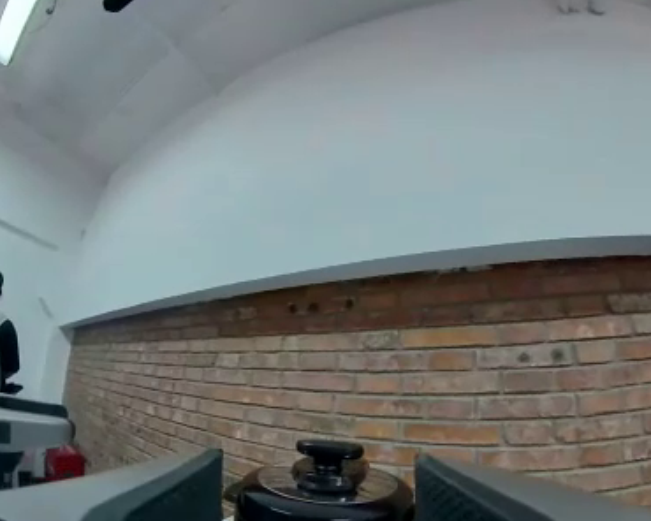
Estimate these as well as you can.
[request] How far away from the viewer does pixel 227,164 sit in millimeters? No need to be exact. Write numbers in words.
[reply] one thousand two hundred six millimetres
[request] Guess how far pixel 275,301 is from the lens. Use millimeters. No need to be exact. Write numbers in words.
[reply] eight hundred ninety-two millimetres
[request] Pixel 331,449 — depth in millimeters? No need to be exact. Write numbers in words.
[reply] two hundred ninety millimetres
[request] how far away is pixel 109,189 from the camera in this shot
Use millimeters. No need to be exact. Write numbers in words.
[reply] two thousand three hundred twenty-five millimetres
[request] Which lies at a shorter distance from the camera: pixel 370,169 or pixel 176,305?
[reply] pixel 370,169
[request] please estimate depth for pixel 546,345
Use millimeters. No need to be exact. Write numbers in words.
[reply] five hundred three millimetres
